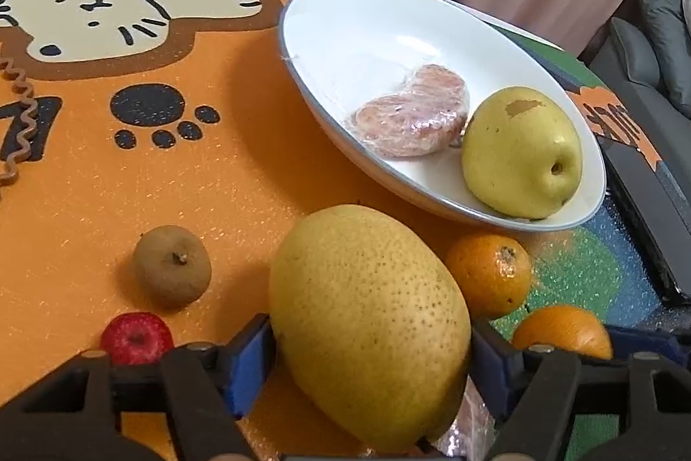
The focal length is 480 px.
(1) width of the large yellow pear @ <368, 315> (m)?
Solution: 0.071 m
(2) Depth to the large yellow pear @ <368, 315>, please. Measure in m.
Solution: 0.122 m
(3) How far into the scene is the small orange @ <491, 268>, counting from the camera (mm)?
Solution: 190 mm
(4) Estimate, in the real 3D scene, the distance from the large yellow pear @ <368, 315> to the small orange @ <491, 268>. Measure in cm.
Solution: 8.4 cm
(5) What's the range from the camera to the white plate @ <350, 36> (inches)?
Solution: 11.1 in
